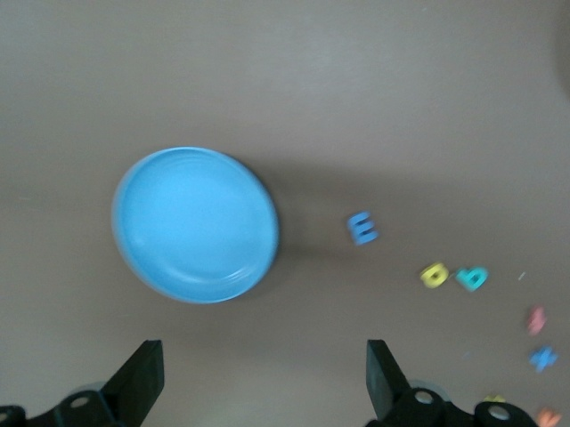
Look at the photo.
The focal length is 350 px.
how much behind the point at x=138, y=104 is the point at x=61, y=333 Roughly 10.7cm.
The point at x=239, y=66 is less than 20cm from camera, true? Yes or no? No.
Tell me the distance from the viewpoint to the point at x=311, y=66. I'd estimate 37.5cm.
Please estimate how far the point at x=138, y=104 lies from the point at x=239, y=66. Roughly 12.8cm in a straight line.
